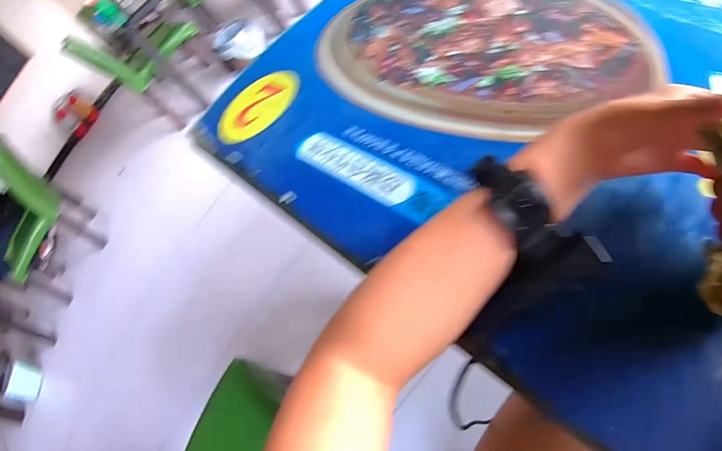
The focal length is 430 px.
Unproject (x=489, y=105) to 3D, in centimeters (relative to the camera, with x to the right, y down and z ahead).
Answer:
(11.8, -11.7, 38.2)

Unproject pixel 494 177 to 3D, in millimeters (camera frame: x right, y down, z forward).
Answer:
(83, -32, 258)

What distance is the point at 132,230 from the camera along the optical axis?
6.416 feet

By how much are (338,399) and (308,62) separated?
46.1 cm

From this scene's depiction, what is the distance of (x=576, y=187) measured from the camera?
25.9 cm

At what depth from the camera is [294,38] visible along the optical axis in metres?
0.613

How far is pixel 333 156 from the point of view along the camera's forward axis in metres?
0.434

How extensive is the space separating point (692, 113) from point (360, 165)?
296 millimetres

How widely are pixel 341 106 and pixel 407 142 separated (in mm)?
112

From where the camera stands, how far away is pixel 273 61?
600mm

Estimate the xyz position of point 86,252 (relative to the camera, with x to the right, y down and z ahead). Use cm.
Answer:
(-167.0, 8.0, 219.0)

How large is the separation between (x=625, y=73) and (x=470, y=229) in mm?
266

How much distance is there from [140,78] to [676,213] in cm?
230.1

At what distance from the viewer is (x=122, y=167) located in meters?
2.285

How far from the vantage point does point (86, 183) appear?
2.481 metres

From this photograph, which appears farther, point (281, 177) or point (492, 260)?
point (281, 177)

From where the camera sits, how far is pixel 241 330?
5.104ft

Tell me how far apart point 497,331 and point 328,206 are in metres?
0.205

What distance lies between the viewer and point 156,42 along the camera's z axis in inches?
81.88
